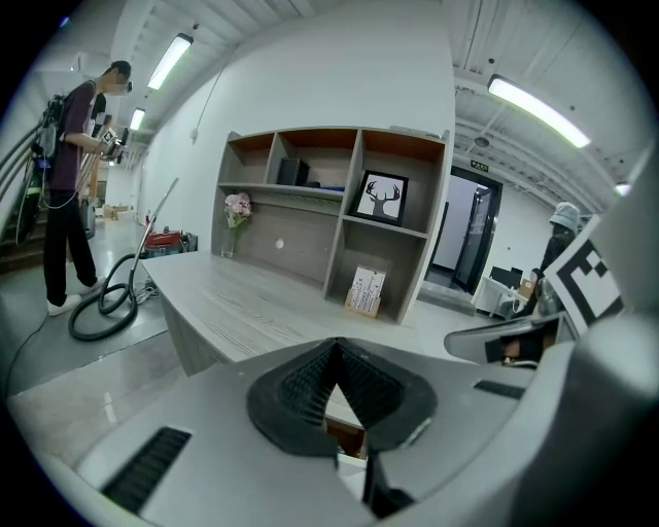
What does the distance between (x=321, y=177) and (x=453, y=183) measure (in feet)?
12.69

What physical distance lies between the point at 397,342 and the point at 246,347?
1.148 ft

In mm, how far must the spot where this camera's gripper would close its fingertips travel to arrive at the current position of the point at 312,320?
293

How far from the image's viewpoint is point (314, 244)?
2.052 feet

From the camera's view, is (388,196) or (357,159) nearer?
(357,159)

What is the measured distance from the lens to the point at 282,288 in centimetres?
51.1

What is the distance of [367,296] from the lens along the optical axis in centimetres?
46.9

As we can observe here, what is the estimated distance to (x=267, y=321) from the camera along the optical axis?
33.5cm

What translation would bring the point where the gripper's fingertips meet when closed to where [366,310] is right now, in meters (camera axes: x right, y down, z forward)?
(0.099, 0.097, 0.356)

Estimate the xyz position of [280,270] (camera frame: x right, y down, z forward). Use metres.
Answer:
(-0.226, 0.035, 0.667)

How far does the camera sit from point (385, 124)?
1.481 ft

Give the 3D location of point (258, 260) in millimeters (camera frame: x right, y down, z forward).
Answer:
(-356, -7, 721)

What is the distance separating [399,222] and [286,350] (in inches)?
17.25

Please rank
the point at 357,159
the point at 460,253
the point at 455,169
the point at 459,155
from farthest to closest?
the point at 460,253
the point at 455,169
the point at 459,155
the point at 357,159

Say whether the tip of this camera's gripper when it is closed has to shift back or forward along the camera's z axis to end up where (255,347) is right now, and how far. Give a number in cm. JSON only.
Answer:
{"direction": "forward", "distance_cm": 14.5}

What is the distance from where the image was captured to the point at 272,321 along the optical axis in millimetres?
341

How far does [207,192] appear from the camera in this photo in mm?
909

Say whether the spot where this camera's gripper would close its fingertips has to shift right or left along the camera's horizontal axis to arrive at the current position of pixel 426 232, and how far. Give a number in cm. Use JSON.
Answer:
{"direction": "right", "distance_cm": 25.8}

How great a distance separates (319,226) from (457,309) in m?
3.23

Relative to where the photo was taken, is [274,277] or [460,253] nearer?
[274,277]

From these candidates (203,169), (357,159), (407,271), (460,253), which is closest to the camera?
(357,159)

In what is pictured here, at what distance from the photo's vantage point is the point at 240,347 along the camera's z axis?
9.59 inches

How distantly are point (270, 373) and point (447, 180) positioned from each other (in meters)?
0.66

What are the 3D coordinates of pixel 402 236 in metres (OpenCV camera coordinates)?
(0.247, -0.092, 0.514)

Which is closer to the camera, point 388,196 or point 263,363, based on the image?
point 263,363

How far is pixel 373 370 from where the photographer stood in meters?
0.07

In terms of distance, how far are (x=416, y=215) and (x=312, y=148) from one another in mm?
485
